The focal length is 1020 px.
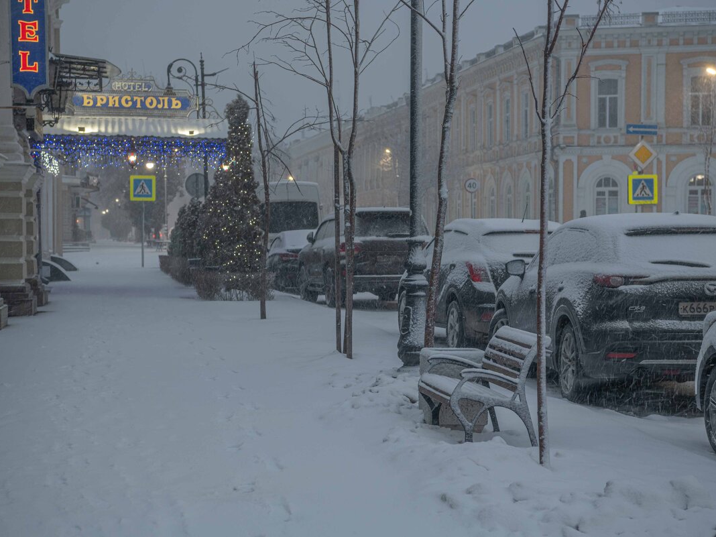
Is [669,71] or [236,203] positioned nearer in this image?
[236,203]

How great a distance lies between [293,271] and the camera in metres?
25.1

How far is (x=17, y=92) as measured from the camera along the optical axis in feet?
59.6

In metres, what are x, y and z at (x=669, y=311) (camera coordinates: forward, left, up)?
(8.29, -2.55, -0.35)

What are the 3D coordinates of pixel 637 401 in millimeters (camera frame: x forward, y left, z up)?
(9069, -2504, -1194)

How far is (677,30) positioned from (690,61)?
5.03 feet

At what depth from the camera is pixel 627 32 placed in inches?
1840

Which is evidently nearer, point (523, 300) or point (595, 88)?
point (523, 300)

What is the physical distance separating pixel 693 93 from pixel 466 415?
42.9m

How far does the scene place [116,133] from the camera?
22.4 meters

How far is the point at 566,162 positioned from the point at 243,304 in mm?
30163

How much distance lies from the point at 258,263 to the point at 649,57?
103 ft

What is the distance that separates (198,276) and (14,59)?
6.56m

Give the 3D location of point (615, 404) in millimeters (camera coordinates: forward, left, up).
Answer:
(8908, -2265, -1196)

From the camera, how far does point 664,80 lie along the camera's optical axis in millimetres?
46755

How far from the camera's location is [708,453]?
680 cm

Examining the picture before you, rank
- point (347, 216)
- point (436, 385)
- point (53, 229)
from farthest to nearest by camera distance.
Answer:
point (53, 229)
point (347, 216)
point (436, 385)

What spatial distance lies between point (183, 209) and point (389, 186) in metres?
40.7

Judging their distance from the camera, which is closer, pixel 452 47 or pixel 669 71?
pixel 452 47

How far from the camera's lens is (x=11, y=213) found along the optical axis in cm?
1739

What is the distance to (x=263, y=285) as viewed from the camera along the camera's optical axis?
16.4m

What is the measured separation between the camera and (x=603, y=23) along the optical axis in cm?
4290

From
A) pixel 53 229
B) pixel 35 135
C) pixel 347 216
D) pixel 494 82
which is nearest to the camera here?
pixel 347 216
